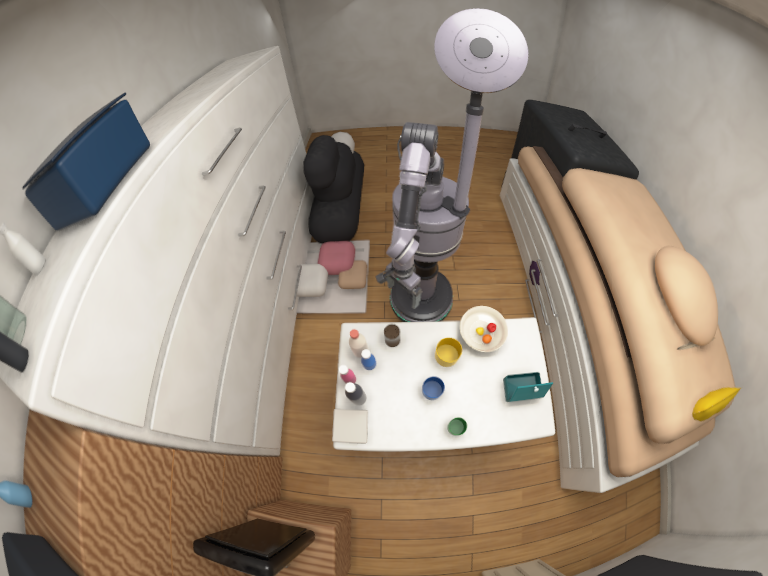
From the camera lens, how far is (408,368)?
118.5 centimetres

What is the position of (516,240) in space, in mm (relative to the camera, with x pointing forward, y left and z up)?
(2402, -1193, 428)

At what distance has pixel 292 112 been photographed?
187.6 centimetres

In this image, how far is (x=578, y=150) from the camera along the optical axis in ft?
5.471

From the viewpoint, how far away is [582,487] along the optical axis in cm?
111.7

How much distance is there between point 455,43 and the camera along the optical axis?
585 mm

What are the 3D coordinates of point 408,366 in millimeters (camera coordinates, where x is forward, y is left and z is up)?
(1190, -103, -331)

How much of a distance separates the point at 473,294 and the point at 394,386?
1261 mm

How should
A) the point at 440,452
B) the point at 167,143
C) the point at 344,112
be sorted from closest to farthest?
the point at 167,143 → the point at 440,452 → the point at 344,112

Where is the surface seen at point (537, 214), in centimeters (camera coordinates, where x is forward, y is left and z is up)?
(195.2, -117.2, 56.1)

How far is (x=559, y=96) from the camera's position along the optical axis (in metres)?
2.665

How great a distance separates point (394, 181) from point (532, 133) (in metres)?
1.509

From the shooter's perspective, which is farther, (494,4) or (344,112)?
(344,112)

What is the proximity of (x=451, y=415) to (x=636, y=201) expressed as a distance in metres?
1.816

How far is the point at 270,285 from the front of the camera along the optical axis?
5.489 ft

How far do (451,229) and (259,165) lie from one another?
113.5cm

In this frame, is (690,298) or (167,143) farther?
(690,298)

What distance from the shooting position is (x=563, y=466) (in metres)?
1.369

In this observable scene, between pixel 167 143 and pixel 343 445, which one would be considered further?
pixel 343 445

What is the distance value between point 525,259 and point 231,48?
2991 mm

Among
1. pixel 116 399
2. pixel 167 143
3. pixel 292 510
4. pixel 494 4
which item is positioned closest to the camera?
pixel 116 399

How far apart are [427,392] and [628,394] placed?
3.469ft

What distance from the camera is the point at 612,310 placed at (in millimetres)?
1261
